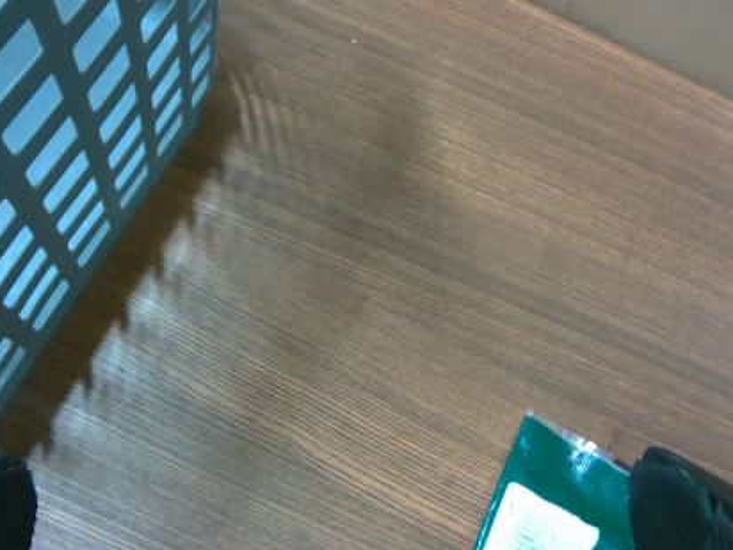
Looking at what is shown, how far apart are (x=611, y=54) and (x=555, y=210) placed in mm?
152

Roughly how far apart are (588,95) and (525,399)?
236mm

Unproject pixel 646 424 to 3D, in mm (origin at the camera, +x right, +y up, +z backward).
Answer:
(167, -89, -351)

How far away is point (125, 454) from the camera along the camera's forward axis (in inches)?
11.67

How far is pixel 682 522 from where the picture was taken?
0.080 meters

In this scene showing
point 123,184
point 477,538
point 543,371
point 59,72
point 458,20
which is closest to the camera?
point 59,72

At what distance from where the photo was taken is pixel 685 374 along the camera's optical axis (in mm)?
367

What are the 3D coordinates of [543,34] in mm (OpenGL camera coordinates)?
(135, 184, -449)

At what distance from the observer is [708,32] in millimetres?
428

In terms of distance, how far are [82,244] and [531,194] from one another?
28.0 centimetres

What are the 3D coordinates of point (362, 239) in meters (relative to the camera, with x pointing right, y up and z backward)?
(-0.003, 0.022, -0.363)

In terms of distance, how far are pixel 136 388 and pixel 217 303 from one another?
65 millimetres

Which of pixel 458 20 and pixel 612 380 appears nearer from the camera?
pixel 612 380

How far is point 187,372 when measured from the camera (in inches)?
12.47

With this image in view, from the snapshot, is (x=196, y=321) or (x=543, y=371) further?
(x=543, y=371)

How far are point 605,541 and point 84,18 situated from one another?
0.337 meters

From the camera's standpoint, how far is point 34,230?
8.36 inches

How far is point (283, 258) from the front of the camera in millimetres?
350

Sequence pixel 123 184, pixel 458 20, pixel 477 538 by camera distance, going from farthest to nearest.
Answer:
pixel 458 20 > pixel 477 538 > pixel 123 184

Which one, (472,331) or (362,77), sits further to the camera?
(362,77)

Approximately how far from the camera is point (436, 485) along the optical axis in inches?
12.53

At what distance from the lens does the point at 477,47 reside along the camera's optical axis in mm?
434

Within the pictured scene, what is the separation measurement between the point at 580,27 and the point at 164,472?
1.422ft
